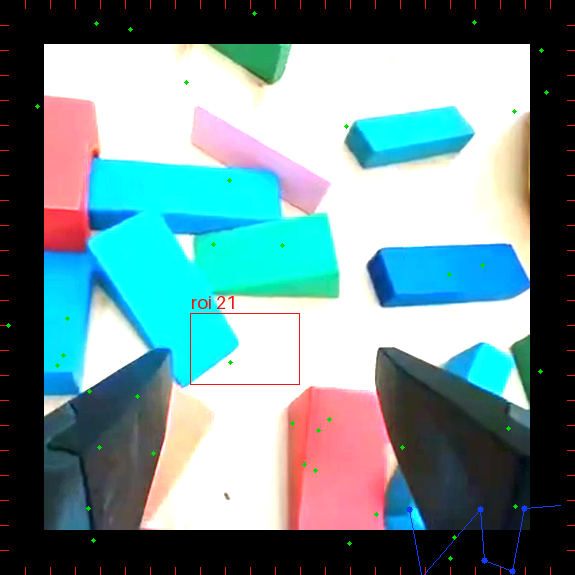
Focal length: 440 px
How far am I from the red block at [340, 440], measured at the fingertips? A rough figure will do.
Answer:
About 52 mm.
